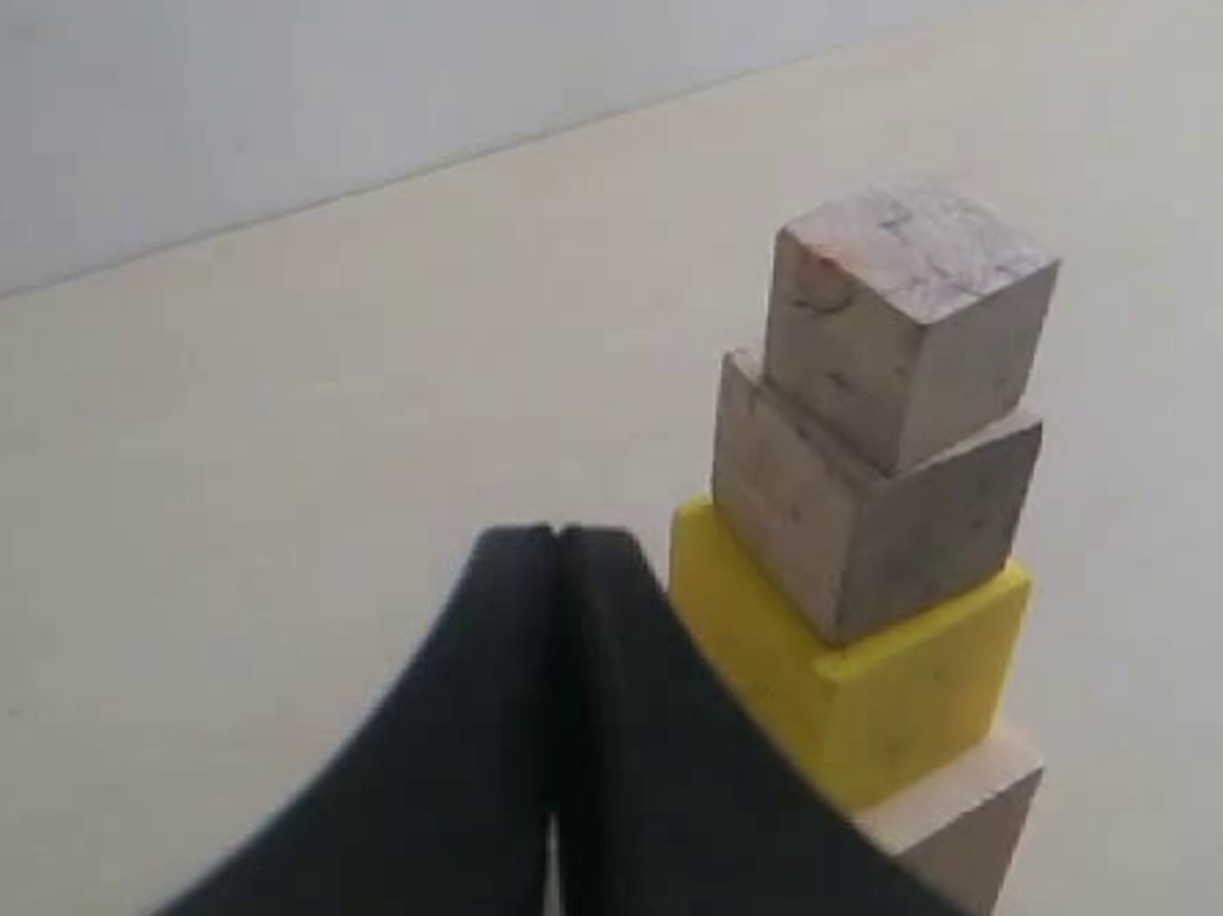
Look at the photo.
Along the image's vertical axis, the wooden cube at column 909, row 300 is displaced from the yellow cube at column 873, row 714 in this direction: up.
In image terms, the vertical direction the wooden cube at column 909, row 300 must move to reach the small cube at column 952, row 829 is down.
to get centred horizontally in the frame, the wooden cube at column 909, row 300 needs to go left.
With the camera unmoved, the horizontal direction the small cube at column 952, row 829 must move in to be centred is left.
